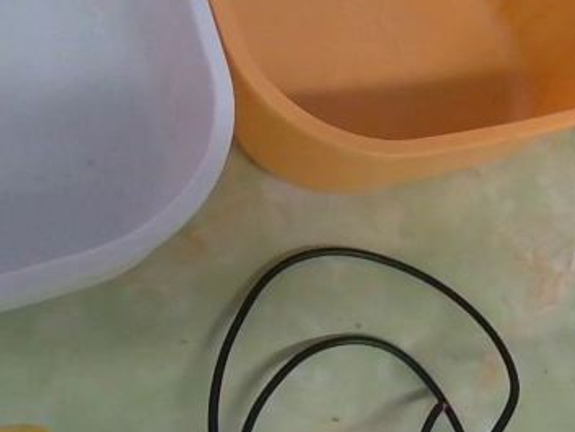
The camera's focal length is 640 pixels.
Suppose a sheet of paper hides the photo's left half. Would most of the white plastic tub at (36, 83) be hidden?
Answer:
Yes
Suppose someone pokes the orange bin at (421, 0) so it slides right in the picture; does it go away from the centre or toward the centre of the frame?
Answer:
Away from the centre
